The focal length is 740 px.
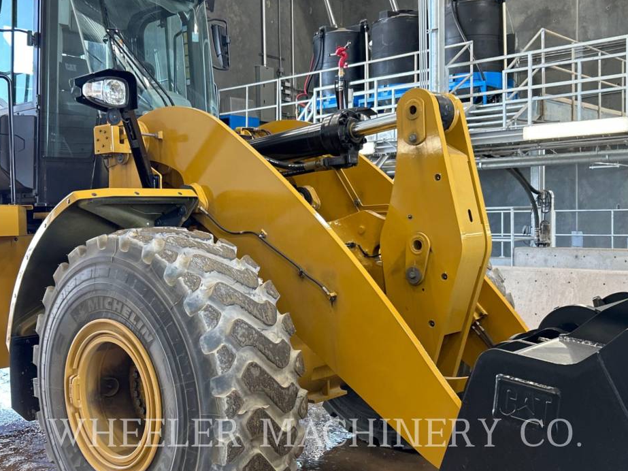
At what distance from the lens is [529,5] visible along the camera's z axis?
53.0 feet

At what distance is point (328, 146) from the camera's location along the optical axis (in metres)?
3.50

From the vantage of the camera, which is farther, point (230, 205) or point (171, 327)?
point (230, 205)

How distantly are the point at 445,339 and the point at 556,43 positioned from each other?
1403 cm

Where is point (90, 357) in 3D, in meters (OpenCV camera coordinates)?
(-0.96, 0.53, 3.15)

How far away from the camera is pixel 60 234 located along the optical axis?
3381 millimetres

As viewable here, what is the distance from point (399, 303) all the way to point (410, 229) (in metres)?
0.33

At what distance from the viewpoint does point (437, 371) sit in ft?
8.68

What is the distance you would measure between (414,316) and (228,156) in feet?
3.54

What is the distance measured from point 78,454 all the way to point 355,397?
1740 millimetres

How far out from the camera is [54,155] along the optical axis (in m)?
3.99

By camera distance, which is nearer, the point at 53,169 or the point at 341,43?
the point at 53,169

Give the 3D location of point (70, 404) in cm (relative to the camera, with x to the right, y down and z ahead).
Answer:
(-107, 74, 320)

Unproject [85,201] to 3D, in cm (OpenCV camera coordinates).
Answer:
(-98, -15, 312)

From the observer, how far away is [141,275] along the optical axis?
9.37 ft

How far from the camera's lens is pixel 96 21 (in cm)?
408

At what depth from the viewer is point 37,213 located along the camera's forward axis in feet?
13.8

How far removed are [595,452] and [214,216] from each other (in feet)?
6.73

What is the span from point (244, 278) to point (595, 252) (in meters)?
5.98

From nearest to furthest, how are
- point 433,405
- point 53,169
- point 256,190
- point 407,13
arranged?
point 433,405 < point 256,190 < point 53,169 < point 407,13

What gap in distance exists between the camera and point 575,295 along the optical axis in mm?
7036

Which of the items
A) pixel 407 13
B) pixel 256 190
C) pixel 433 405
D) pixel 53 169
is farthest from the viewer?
pixel 407 13

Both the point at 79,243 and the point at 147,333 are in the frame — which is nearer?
the point at 147,333
